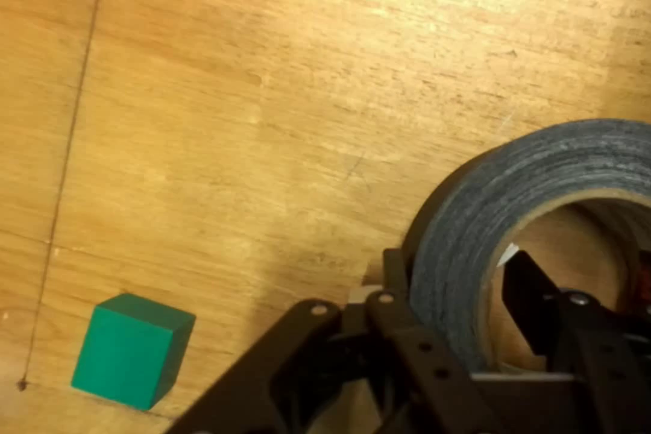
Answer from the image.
> Looking at the green block at (125, 355), how wide is it?
A. 1.9 centimetres B. 6.8 centimetres C. 3.6 centimetres
C.
